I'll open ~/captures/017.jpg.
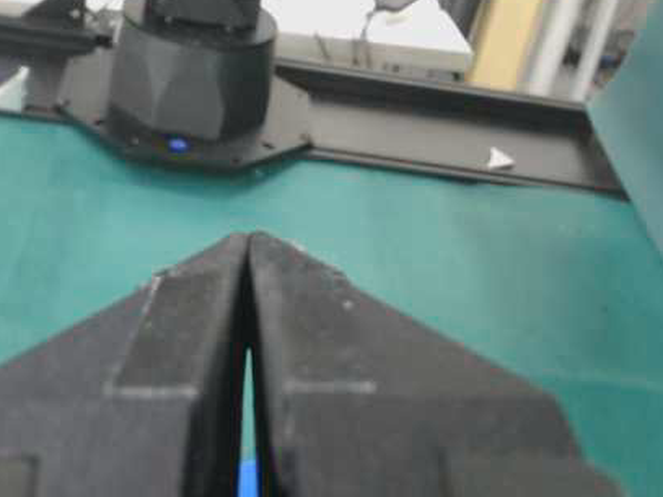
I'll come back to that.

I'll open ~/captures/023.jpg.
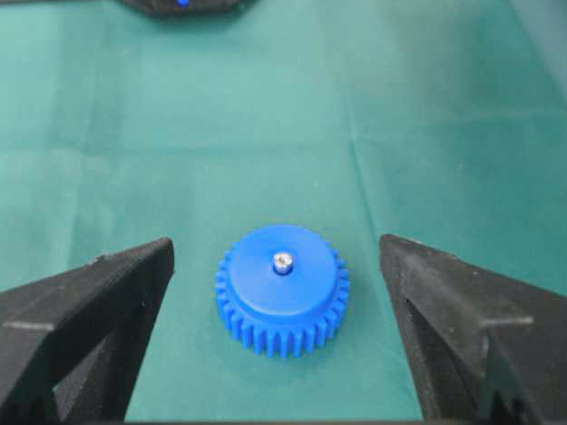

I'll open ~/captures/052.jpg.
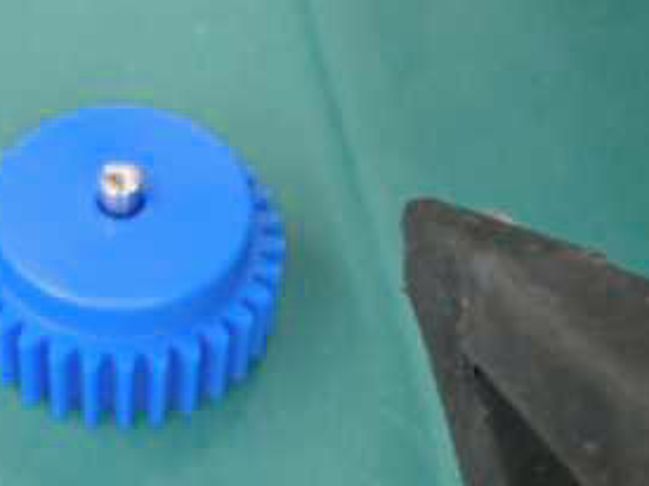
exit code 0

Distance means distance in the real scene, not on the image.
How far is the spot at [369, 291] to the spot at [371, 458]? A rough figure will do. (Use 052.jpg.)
2 inches

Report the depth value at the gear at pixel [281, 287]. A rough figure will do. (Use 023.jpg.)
15 inches

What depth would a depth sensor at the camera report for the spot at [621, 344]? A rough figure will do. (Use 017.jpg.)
27 inches

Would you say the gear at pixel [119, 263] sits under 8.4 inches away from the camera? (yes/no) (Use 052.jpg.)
no

